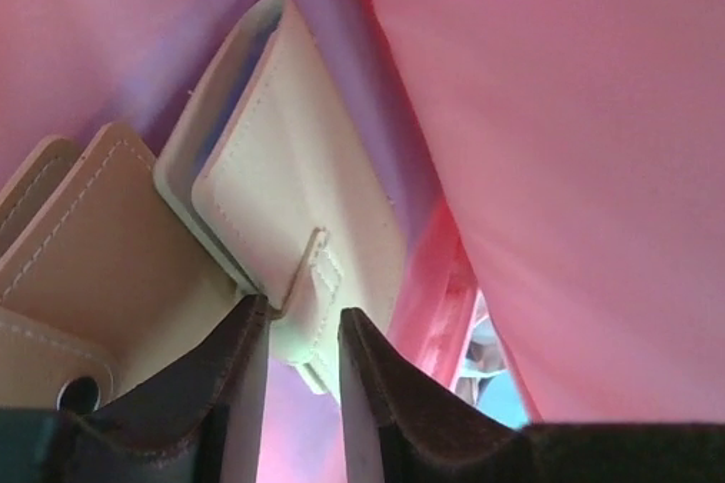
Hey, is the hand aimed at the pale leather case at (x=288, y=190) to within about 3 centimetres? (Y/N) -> Y
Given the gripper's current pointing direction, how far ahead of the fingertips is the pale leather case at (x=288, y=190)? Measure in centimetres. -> 2.3
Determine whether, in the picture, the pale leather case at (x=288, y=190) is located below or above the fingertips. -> above
